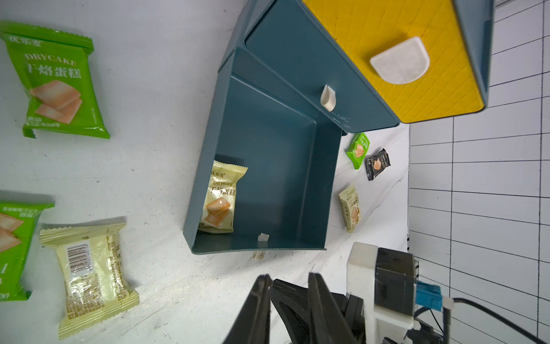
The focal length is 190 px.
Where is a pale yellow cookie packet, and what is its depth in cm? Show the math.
Location: (348, 195)
Edges: (346, 188), (354, 228)
Apparent size = √((354 - 346)² + (228 - 188)²) = 41 px
Real size ≈ 8.9 cm
Distance = focal length · real size / apparent size = 190 · 8.9 / 41 = 41.2 cm
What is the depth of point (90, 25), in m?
0.177
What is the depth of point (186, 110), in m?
0.226
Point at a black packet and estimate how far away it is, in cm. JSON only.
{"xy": [377, 161], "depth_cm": 47.2}
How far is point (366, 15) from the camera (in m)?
0.115
